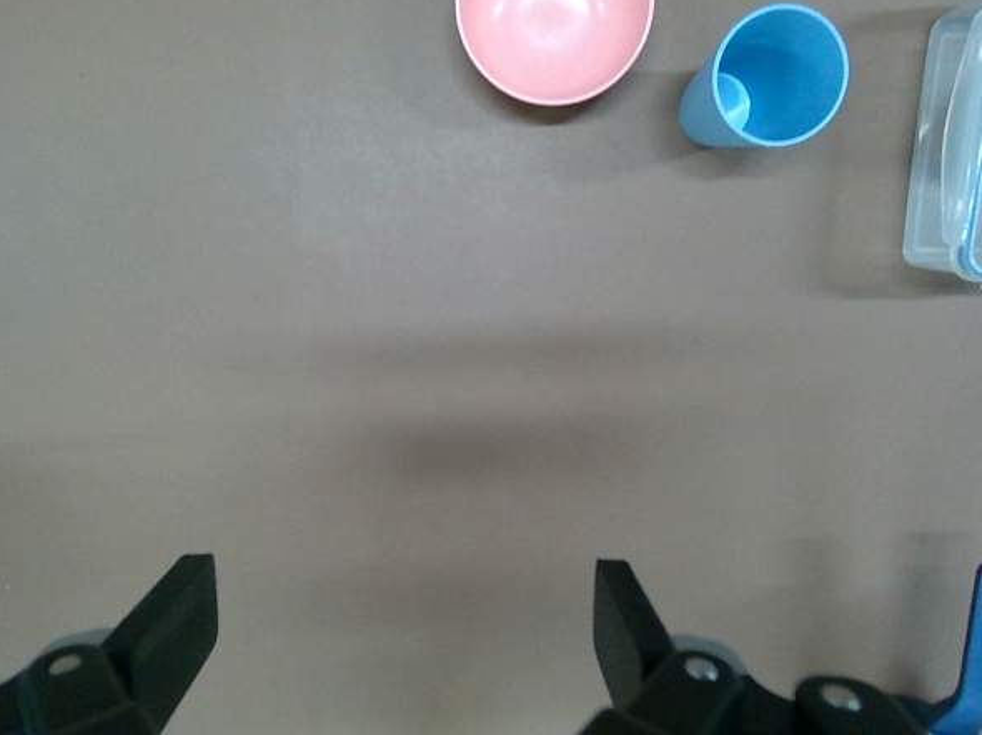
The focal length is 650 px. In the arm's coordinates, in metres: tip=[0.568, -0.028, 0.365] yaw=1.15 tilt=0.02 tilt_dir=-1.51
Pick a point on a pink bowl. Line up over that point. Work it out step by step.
Pink bowl: pixel (555, 10)
Where the gripper would land: (445, 353)
Gap right in the picture ≈ 0.086 m
Gap up in the picture ≈ 0.262 m
Picture right, in the arm's axes = (cos(yaw), sin(yaw)) = (cos(1.15), sin(1.15)) = (0.408, 0.913)
Picture up, in the arm's axes = (-sin(yaw), cos(yaw)) = (-0.913, 0.408)
Move = gap right * picture right + gap up * picture up = 0.086 * (0.408, 0.913) + 0.262 * (-0.913, 0.408) = (-0.204, 0.185) m
Goal = tip + move = (0.568, -0.028) + (-0.204, 0.185) = (0.364, 0.157) m
Length of the move = sqrt((-0.204)^2 + 0.185^2) = 0.275 m
Lined up already (within 0.02 m)? 0.275 >= 0.02, so no
